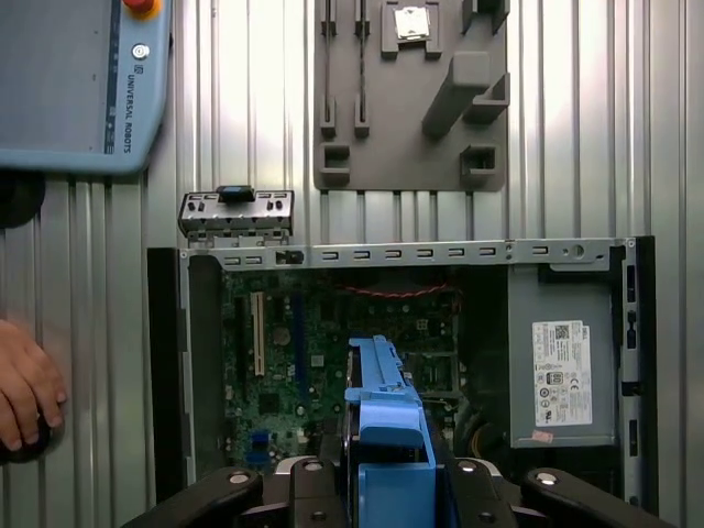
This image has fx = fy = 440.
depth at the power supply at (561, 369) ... 321 mm
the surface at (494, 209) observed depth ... 480 mm
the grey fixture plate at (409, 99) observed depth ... 471 mm
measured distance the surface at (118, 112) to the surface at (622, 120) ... 544 mm
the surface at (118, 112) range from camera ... 442 mm
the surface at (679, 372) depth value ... 484 mm
